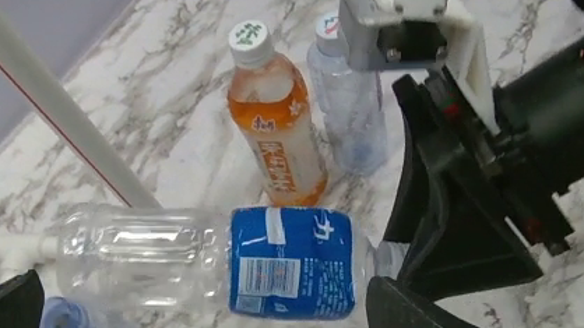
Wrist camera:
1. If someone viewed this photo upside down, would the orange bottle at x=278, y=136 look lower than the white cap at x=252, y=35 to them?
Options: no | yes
no
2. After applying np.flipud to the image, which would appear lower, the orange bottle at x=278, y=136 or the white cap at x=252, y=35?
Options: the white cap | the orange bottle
the white cap
